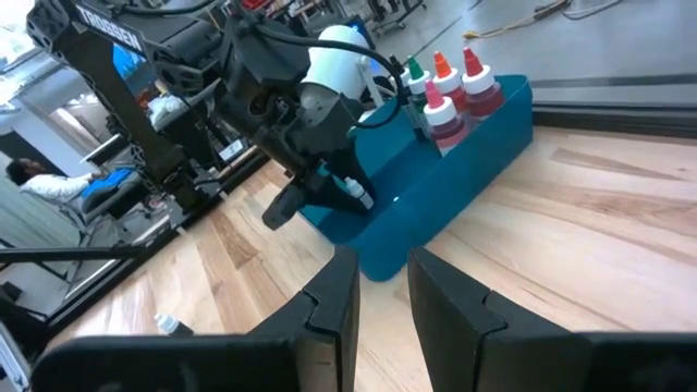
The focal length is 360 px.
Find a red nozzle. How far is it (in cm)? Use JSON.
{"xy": [473, 65], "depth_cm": 34.0}
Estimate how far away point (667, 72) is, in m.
1.62
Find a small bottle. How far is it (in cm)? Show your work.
Position in the image: (354, 188)
Endpoints: (345, 179), (372, 206)
Size in pixels = sqrt((372 - 345)**2 + (206 - 179)**2) = 38 px
Actual size ~ 4.7 cm
Distance = focal length * actual size / size in pixels = 360 * 4.7 / 38 = 44.5 cm
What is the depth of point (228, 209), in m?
0.68
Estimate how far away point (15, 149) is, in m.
3.83
